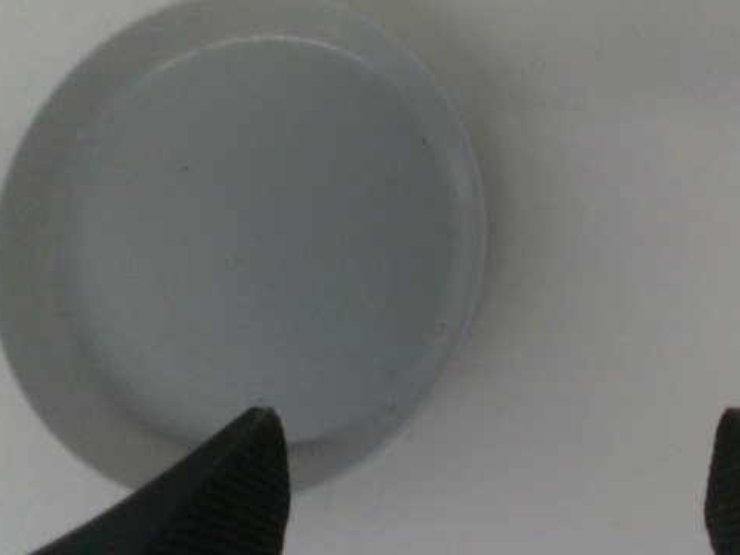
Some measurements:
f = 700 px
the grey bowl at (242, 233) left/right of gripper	Left
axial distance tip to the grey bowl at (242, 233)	15.4 centimetres
